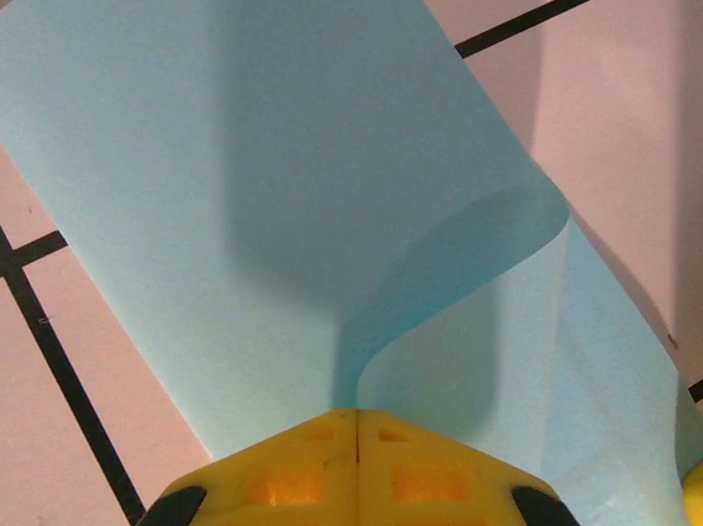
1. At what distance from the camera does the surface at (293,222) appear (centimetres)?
around 10.8 centimetres
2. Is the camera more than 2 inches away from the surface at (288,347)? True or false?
true
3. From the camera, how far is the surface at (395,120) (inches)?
around 4.5 inches
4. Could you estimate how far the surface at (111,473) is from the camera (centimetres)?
around 9.8 centimetres
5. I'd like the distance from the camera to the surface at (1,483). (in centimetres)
around 9.5 centimetres
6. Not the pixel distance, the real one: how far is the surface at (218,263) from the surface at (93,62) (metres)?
around 0.052 metres
